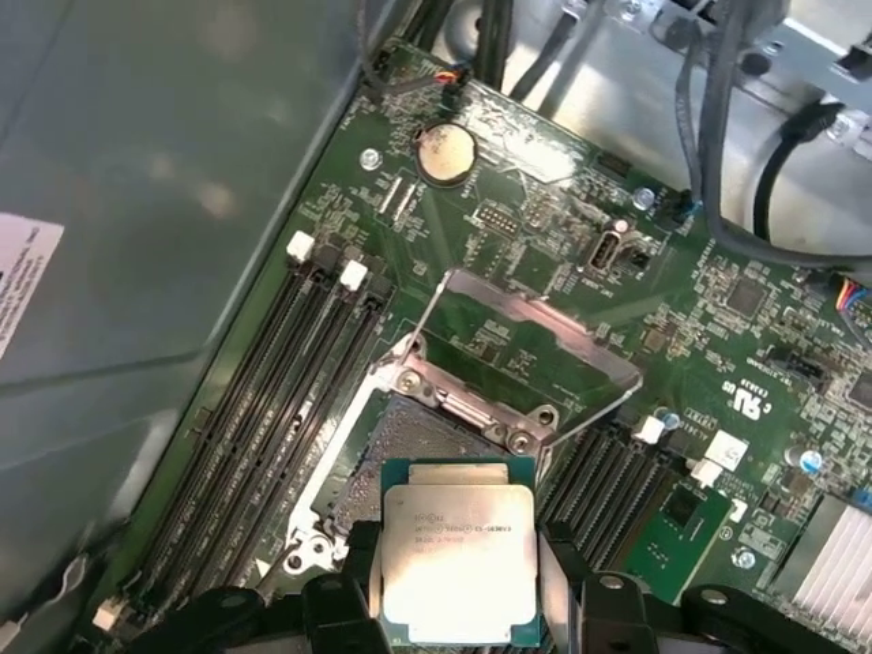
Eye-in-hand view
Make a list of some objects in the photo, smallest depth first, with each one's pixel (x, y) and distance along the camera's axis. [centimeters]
1. black cable: [714, 117]; 14.4 cm
2. metal CPU socket: [459, 541]; 15.1 cm
3. black cable: [368, 70]; 17.4 cm
4. silver heat sink: [827, 575]; 19.5 cm
5. black memory slot: [243, 378]; 19.8 cm
6. black memory slot: [277, 440]; 19.9 cm
7. green motherboard: [553, 274]; 19.9 cm
8. black memory slot: [308, 429]; 20.0 cm
9. black memory slot: [243, 432]; 20.1 cm
10. black cable: [495, 23]; 20.3 cm
11. black cable: [815, 119]; 20.3 cm
12. black cable: [412, 33]; 20.8 cm
13. black cable: [551, 51]; 21.0 cm

